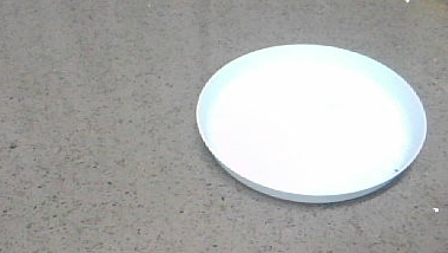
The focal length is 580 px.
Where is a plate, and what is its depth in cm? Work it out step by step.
Pixel: (308, 122)
Opposite edges: (197, 124), (426, 124)
Apparent size = 426 - 197 = 229 px
Real size ~ 18.0 cm
Distance from the camera = focal length * real size / apparent size = 580 * 18.0 / 229 = 45.6 cm
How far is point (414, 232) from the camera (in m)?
0.403
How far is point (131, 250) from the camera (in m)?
0.402
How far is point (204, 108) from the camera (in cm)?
47.6
